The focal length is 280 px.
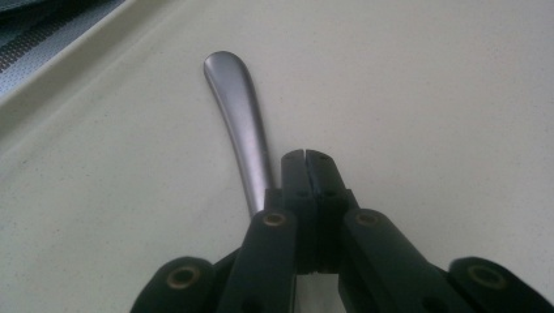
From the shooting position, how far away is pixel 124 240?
100 mm

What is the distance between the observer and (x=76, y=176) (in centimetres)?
10.6

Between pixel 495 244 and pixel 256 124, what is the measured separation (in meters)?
0.105

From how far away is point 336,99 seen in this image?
0.126 m

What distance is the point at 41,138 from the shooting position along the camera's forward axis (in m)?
0.110

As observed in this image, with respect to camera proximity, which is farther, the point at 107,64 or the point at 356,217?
the point at 107,64

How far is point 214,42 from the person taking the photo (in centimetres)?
13.2

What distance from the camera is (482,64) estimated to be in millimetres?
139

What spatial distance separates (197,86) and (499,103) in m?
0.140

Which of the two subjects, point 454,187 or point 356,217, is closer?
point 356,217

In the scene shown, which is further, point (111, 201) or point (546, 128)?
point (546, 128)

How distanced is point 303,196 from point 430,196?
0.069m

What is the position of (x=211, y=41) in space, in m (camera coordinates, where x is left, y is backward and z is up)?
(0.030, -0.132, 0.054)

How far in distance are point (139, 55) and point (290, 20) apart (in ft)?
0.241

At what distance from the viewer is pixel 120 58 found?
0.410 feet

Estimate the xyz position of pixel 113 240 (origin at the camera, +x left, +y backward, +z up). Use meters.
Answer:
(0.058, -0.100, -0.030)

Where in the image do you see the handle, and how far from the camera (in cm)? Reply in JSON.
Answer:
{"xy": [238, 111], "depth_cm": 11.7}

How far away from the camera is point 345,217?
0.218 ft
